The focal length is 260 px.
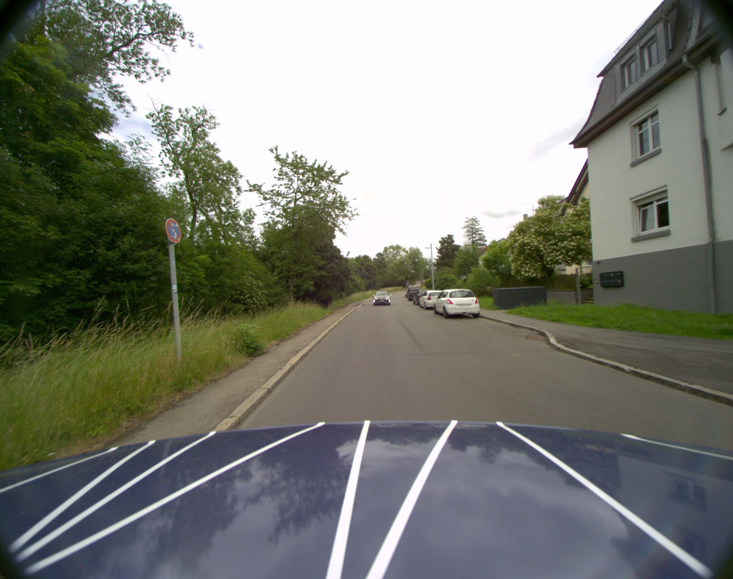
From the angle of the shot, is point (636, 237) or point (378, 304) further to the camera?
point (378, 304)

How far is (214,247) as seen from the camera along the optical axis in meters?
15.9

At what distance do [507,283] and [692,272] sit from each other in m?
14.0

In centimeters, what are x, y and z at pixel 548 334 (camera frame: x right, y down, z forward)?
(547, 129, 781)

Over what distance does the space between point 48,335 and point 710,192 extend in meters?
22.4

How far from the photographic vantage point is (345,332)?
10.3m

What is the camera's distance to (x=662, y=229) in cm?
1061

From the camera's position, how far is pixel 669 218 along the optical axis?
397 inches

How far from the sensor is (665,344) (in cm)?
595

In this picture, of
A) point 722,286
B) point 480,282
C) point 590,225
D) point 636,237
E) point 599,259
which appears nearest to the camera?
point 722,286

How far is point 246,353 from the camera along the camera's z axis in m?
6.16

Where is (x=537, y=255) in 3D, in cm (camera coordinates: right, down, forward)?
(1178, -258, 1785)

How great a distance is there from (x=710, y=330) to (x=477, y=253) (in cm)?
5497

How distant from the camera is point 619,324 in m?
8.36

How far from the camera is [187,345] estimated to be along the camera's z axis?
4.58 metres

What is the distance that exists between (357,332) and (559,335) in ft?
21.7

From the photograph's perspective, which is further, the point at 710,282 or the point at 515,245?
the point at 515,245

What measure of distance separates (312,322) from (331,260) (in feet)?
74.4

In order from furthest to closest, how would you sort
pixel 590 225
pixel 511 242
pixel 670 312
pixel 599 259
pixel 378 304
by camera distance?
pixel 378 304
pixel 511 242
pixel 590 225
pixel 599 259
pixel 670 312

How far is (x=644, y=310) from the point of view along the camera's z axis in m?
10.3

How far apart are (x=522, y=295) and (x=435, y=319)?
628cm

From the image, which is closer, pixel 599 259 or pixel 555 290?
pixel 599 259

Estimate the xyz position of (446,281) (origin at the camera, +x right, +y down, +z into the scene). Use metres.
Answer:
(12.50, -1.72, 40.93)
